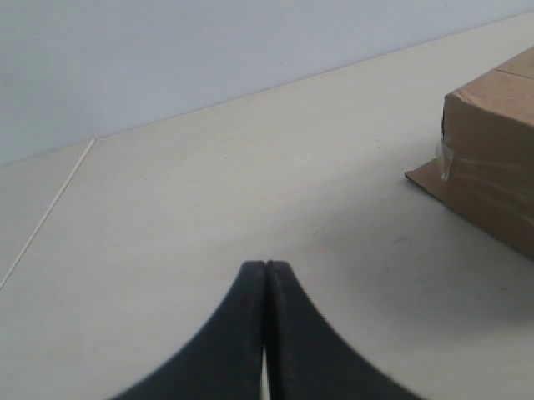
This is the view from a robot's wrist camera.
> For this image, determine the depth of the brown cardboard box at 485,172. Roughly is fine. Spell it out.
Twenty-eight centimetres.
